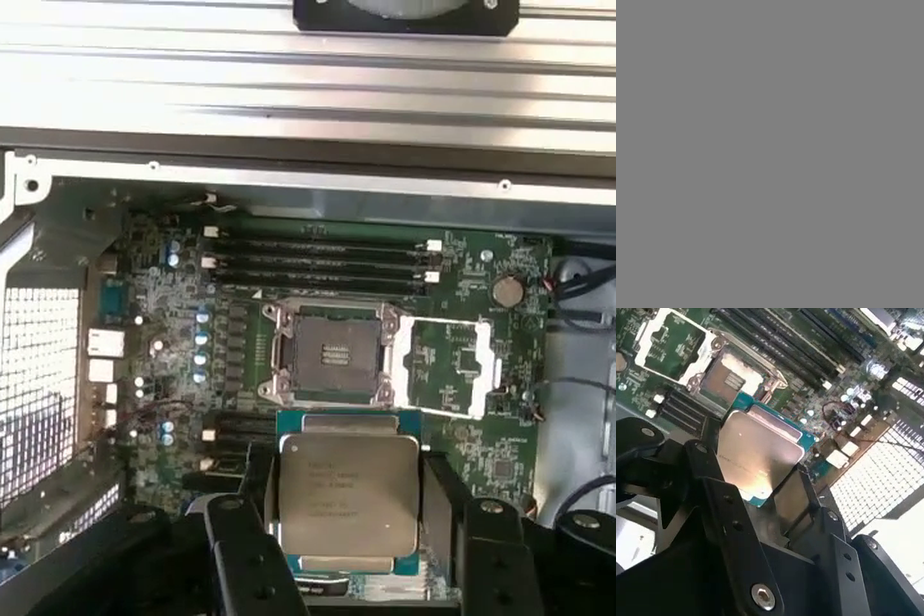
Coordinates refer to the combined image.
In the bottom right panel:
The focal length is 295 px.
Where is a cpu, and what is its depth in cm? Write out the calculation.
Location: (758, 455)
Endpoints: (720, 430), (787, 473)
Size in pixels = √((787 − 720)² + (473 − 430)²) = 80 px
Physical size ≈ 4.0 cm
Distance = focal length × physical size ÷ size in pixels = 295 × 4.0 ÷ 80 = 14.8 cm
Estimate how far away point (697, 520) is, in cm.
8.5
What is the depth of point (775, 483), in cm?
15.2
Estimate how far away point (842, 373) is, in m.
0.303
